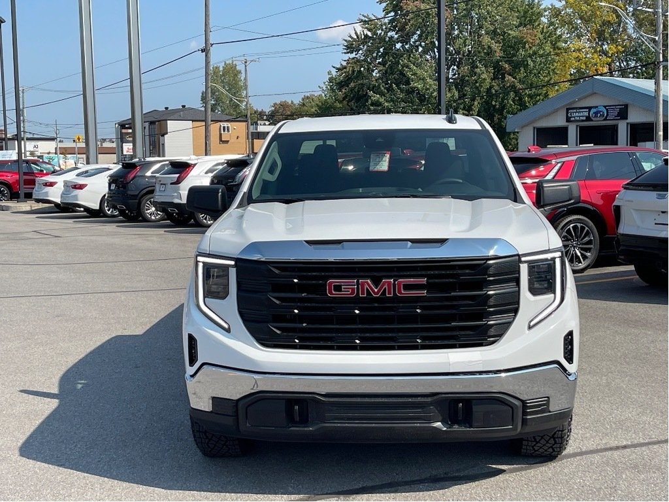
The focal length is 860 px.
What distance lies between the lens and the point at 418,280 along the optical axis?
3.95 m

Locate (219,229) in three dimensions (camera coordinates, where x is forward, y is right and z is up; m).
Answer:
(4.50, -0.60, 0.11)

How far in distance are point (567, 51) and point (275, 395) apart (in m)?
63.6

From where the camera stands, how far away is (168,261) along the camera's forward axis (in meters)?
13.7

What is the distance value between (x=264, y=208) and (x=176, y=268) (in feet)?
26.1

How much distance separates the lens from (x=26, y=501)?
13.5 ft

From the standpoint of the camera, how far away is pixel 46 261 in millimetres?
14086

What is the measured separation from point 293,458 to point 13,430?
5.93 feet

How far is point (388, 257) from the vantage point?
392cm

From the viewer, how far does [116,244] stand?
16.8 meters

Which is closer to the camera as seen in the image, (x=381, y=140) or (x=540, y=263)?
(x=540, y=263)

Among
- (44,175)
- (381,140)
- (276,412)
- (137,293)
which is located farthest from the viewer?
(44,175)

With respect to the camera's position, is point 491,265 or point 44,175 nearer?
point 491,265

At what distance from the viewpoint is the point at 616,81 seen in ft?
136

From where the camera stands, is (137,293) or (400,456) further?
(137,293)

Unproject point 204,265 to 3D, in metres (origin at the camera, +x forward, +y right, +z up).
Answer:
(4.21, -0.64, -0.07)

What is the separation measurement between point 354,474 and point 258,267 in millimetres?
1215

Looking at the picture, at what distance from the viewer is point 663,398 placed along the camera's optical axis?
569 centimetres

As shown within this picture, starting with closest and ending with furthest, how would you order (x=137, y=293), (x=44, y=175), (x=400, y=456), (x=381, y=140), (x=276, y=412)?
(x=276, y=412) < (x=400, y=456) < (x=381, y=140) < (x=137, y=293) < (x=44, y=175)

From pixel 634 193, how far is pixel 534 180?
77.8 inches

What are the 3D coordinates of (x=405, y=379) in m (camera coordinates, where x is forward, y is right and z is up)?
(3.87, 0.32, -0.58)

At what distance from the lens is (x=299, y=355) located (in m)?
3.97

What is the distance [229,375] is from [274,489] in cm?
66
